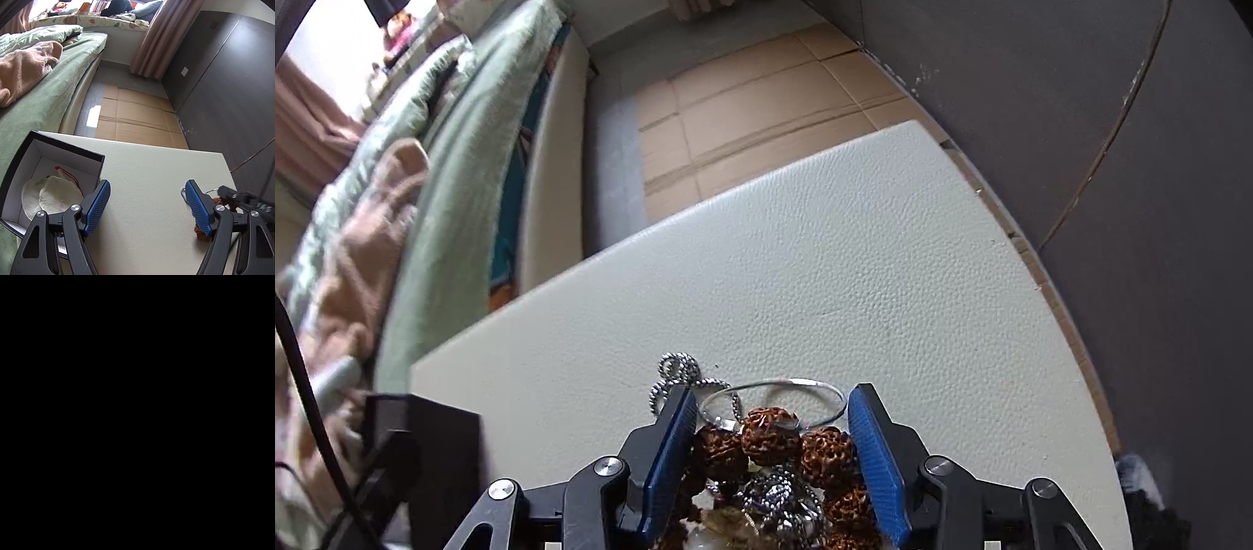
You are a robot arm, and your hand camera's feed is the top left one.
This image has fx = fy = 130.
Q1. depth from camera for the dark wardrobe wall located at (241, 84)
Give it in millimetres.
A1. ~528 mm

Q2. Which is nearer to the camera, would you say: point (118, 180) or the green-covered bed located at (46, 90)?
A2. point (118, 180)

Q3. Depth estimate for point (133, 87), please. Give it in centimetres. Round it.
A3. ~126 cm

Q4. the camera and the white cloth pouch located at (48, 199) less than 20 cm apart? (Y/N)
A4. Y

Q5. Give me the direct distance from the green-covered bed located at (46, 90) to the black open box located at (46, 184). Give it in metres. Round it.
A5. ~0.25 m

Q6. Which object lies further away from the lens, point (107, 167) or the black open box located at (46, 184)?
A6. point (107, 167)

